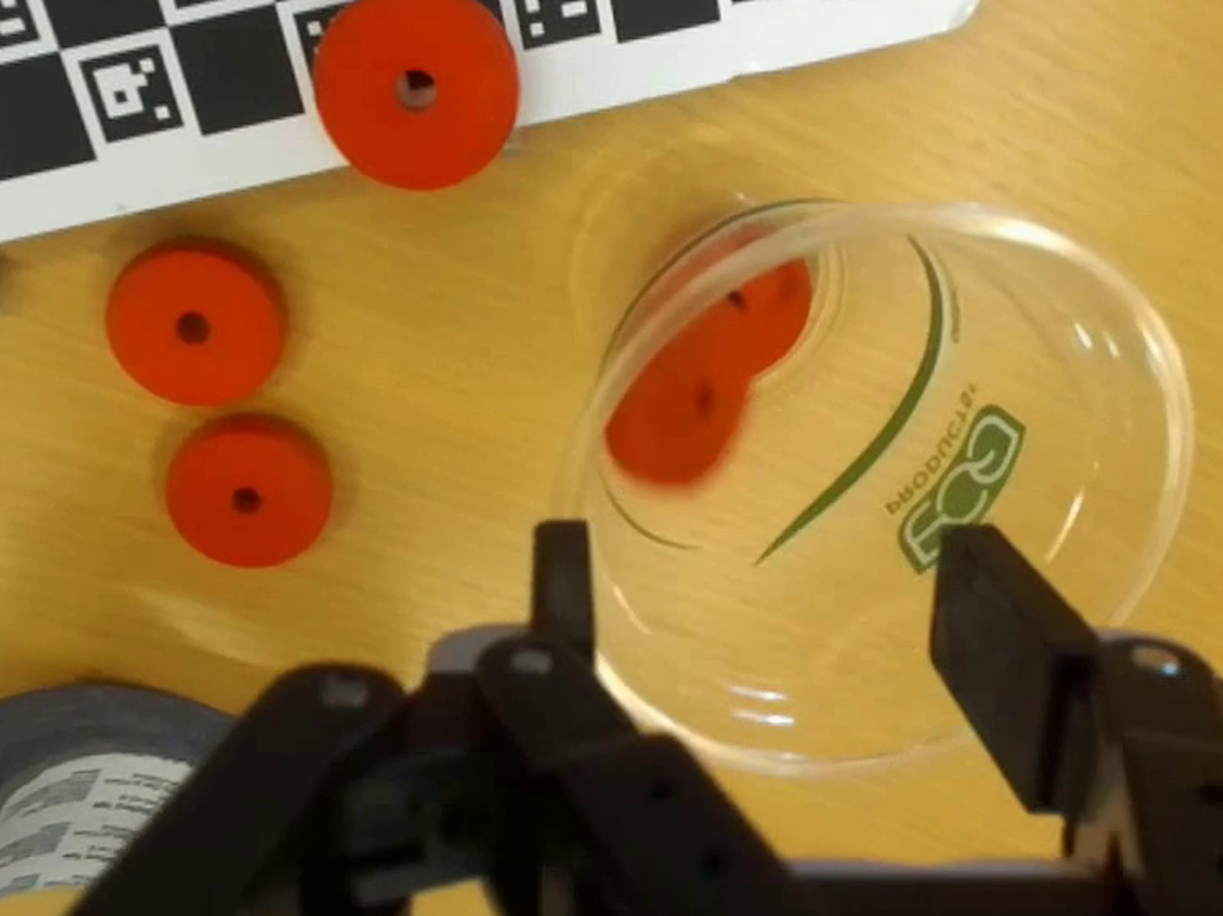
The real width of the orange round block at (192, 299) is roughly four centimetres.
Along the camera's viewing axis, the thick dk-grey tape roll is twenty-six centimetres out.
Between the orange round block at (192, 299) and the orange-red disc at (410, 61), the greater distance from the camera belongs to the orange round block.
